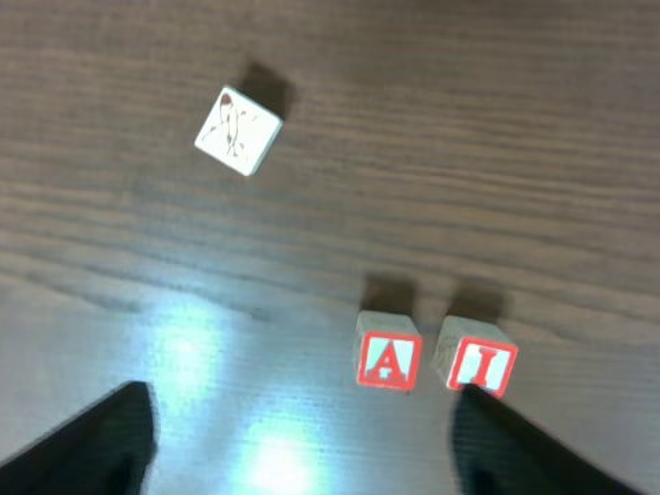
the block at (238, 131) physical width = 31 millimetres
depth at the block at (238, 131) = 207 millimetres
